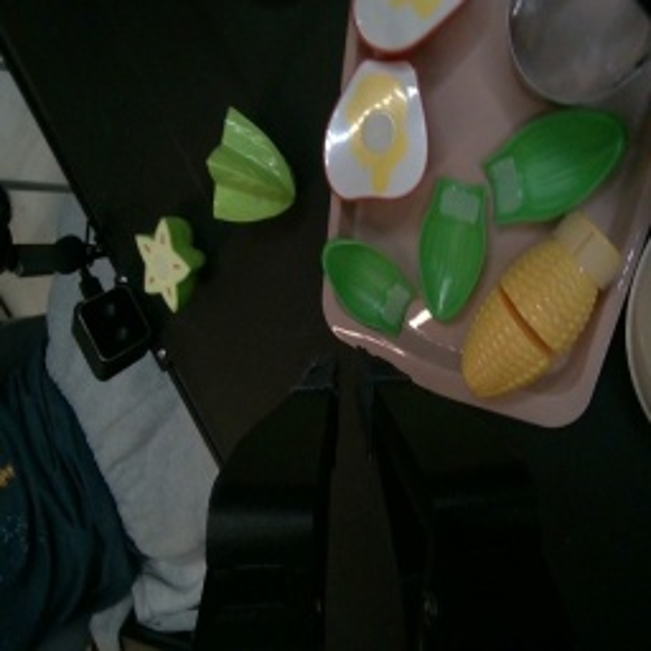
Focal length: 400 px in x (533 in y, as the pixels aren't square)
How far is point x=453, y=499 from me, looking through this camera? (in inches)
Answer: 2.8 in
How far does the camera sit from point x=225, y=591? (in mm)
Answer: 69 mm
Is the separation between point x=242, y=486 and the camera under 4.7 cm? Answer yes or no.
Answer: no
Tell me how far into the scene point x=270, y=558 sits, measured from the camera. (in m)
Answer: 0.070 m
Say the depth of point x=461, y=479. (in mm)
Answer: 73 mm
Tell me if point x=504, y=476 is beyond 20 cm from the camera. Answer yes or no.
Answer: no
